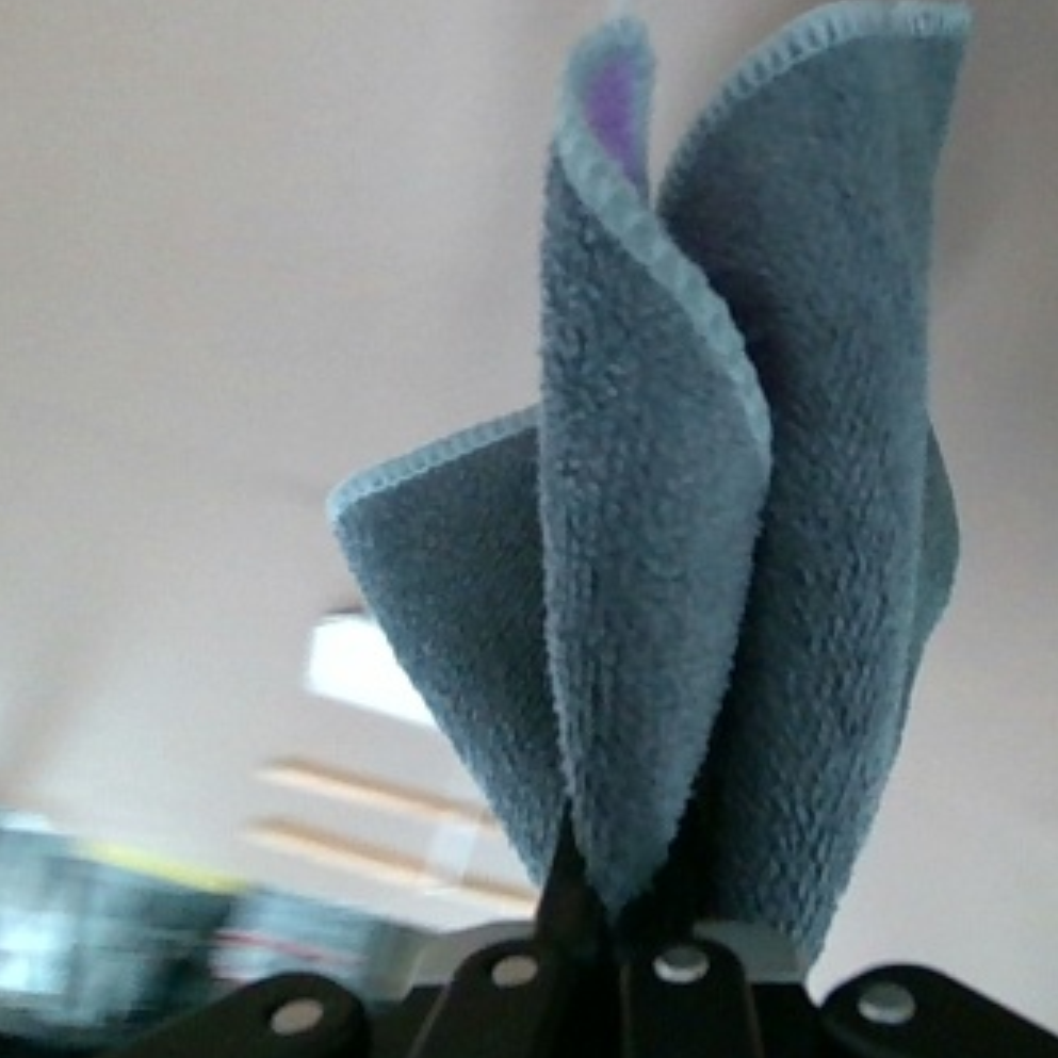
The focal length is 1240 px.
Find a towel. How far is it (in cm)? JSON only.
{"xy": [743, 500], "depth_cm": 14.2}
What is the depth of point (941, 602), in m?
0.163
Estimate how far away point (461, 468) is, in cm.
16.7
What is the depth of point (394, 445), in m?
0.638
